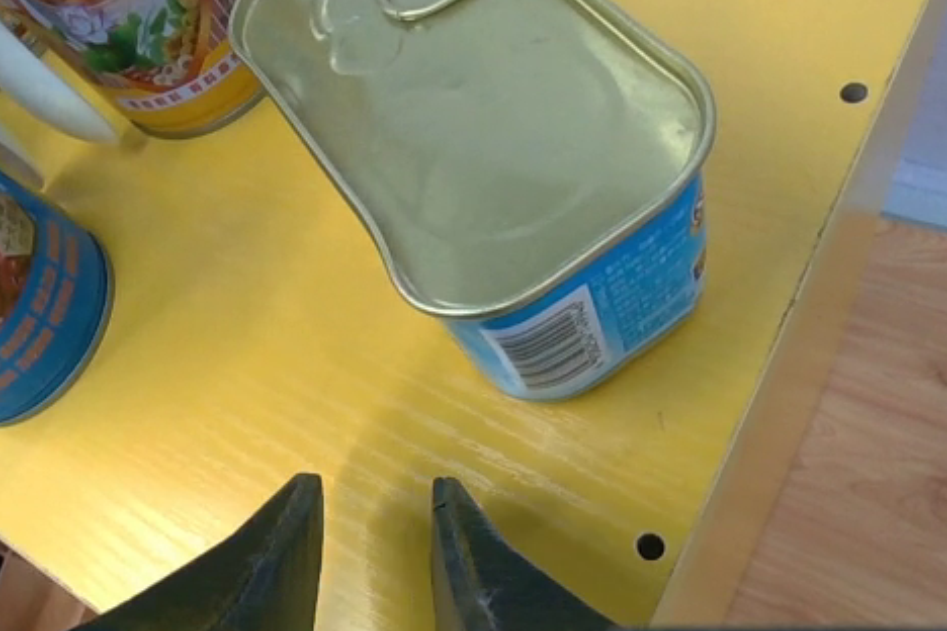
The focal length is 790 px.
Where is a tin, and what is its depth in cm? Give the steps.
Pixel: (506, 130)
Edge pixels: (362, 222), (637, 22)
Size in pixels = sqrt((637 - 362)^2 + (222 - 22)^2) = 340 px
Physical size: about 5.4 cm
Depth = focal length * physical size / size in pixels = 790 * 5.4 / 340 = 12.5 cm
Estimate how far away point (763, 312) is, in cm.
15.1
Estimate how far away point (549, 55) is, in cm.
13.0
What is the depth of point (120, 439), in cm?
19.8
